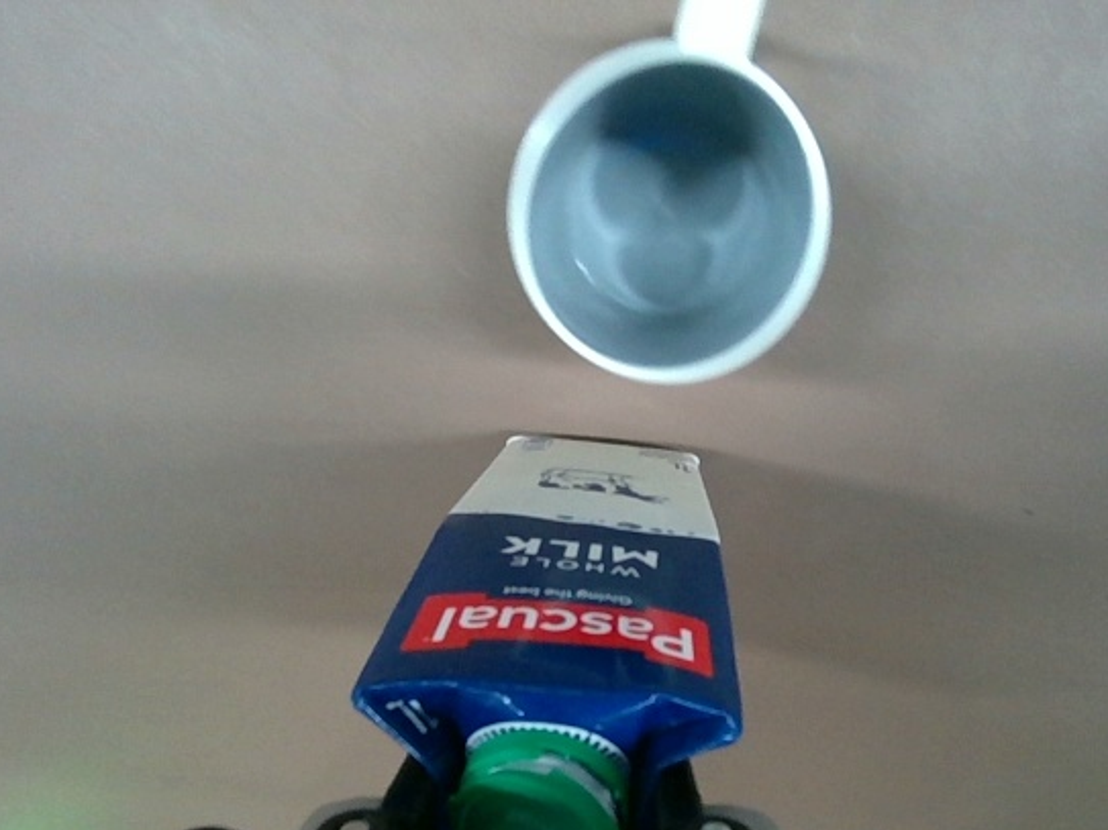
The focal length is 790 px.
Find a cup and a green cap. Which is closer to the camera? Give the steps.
Cup: pixel (670, 215), depth ≈ 28.6 cm
Green cap: pixel (543, 786), depth ≈ 12.0 cm
Comparison: 12.0 < 28.6
Closer to the camera: green cap
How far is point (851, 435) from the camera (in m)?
0.312
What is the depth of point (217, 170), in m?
0.297
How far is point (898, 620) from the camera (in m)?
0.338
